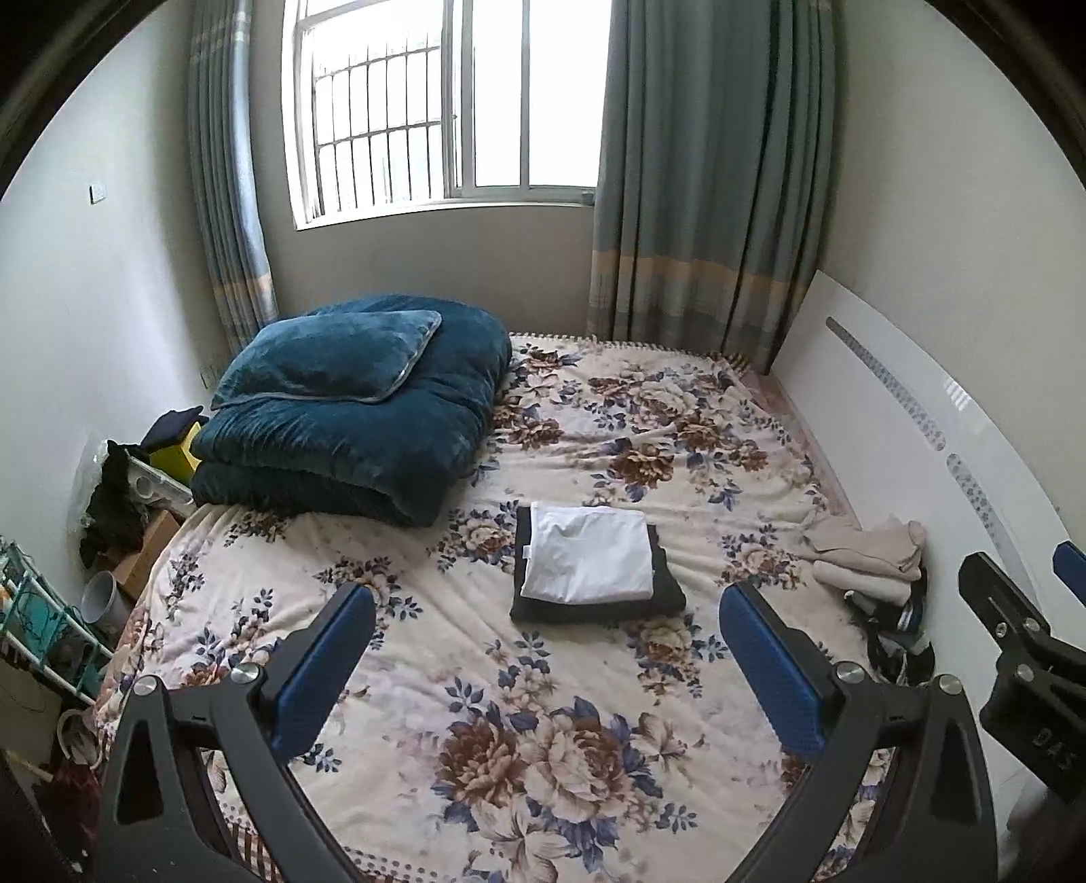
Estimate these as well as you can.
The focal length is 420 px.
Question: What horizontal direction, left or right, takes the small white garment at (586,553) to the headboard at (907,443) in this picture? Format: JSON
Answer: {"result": "right"}

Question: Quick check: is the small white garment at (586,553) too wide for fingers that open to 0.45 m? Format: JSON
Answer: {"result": false}

